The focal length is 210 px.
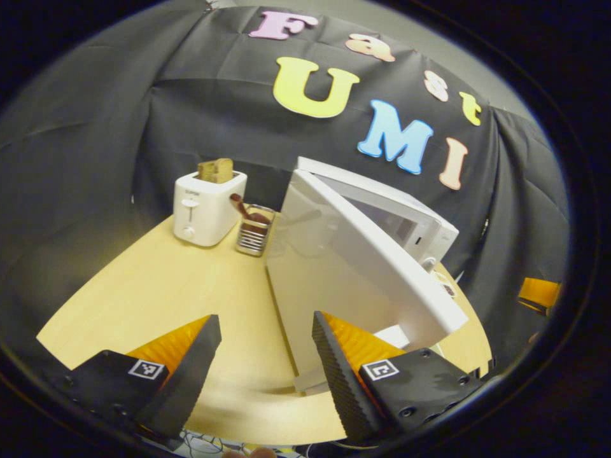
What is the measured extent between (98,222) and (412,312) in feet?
2.931

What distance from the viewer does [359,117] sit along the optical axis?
0.739 meters

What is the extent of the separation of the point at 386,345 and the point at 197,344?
0.109 m

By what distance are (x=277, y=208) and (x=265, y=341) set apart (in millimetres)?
645

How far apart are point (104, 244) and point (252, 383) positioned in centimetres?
79.6

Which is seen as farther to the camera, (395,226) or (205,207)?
(395,226)

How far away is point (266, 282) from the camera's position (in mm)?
442

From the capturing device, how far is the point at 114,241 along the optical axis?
0.562 metres

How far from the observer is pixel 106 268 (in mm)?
260

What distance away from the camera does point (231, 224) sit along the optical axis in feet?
1.794

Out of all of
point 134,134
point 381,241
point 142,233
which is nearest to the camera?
point 381,241

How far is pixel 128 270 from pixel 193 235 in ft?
0.624

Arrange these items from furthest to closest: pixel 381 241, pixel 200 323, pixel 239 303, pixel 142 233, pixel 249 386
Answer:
pixel 142 233
pixel 239 303
pixel 249 386
pixel 381 241
pixel 200 323

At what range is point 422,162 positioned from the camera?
0.859 m

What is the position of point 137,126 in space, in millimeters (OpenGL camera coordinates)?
(-620, 475, -488)

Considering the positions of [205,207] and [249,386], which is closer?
[249,386]

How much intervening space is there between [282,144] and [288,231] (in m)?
0.531

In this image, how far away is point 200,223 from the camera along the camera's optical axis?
0.426 meters

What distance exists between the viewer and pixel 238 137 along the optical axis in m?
0.686

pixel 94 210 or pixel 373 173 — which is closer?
pixel 94 210

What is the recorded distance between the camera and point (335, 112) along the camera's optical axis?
715 mm

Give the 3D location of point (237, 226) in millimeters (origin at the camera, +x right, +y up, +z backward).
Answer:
(-212, 9, -607)

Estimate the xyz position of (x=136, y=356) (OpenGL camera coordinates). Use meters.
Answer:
(-0.083, -0.077, -0.056)
